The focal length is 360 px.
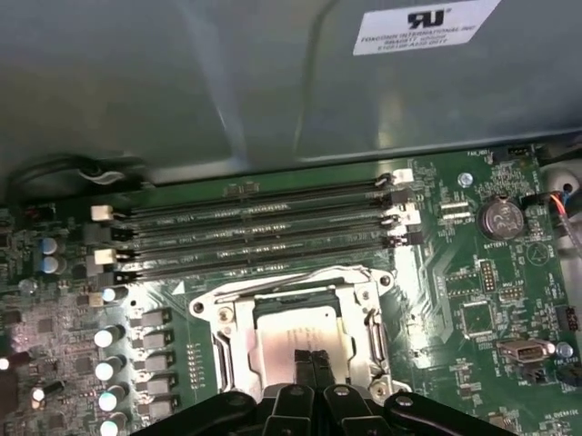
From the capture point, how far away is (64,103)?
102mm

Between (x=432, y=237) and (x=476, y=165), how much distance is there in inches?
1.85

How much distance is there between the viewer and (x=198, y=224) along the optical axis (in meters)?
0.18

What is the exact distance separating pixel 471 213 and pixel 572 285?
0.253 ft

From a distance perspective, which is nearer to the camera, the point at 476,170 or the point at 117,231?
the point at 117,231

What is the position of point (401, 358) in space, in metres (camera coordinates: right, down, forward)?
(0.055, 0.068, 0.179)

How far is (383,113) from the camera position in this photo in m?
0.13

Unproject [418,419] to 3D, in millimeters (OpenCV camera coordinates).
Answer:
(35, 54, 98)

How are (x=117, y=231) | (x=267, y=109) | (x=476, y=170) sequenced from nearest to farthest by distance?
(x=267, y=109) < (x=117, y=231) < (x=476, y=170)

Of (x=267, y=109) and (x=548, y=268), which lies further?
(x=548, y=268)

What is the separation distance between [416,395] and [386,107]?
0.10 m

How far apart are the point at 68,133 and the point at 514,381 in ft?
0.75

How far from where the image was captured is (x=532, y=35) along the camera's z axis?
0.09 meters

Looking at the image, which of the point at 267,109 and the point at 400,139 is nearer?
the point at 267,109

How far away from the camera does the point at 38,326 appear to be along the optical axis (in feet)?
0.57

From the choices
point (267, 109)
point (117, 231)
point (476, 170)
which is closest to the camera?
point (267, 109)

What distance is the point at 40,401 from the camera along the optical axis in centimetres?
16.0

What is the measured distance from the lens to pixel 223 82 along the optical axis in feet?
0.33

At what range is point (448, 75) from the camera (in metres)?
0.11

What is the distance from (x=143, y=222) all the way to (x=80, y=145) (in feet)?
0.18

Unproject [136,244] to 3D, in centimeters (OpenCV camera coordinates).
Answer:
(-7.6, 1.1, 17.7)

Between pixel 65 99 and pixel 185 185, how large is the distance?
0.282ft

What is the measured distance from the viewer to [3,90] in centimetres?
9.2
